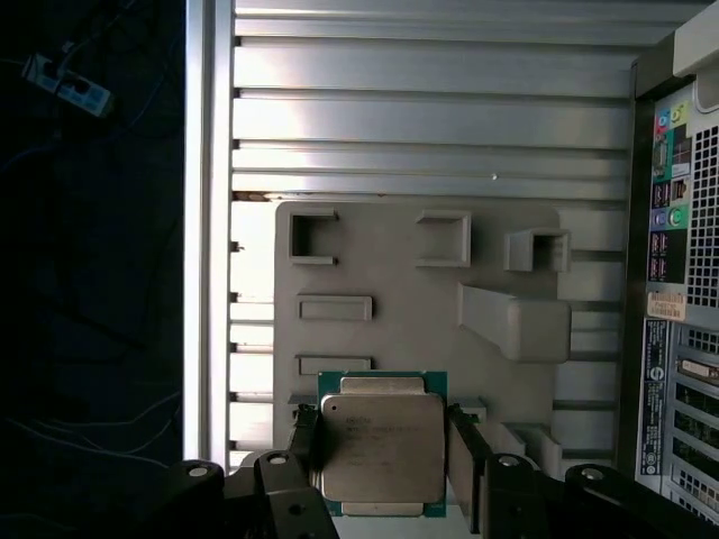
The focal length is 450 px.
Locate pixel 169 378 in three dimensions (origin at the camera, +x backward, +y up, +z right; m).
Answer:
(-1.194, -0.272, -0.507)

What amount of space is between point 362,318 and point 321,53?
20.5 centimetres

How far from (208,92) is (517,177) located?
0.25m

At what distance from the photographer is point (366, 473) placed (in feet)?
0.50

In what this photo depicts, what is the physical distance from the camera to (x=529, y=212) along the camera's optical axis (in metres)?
0.34

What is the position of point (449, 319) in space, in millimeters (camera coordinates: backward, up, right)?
(-342, -32, 71)

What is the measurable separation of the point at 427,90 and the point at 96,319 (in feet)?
3.81

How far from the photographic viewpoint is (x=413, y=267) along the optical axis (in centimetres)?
33.9

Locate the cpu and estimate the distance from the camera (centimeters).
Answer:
(381,432), 15.0 centimeters

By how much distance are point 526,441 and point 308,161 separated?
0.887 ft

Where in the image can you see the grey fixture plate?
[417,325]

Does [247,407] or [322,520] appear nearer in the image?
[322,520]

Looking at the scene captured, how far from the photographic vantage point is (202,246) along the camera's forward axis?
348 millimetres

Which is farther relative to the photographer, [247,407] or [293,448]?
[247,407]

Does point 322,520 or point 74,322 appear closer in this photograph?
point 322,520

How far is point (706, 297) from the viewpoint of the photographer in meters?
0.27

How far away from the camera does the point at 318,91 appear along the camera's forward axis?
0.34 meters

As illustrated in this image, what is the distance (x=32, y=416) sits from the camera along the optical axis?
1208 millimetres

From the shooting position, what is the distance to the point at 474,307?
0.985 ft
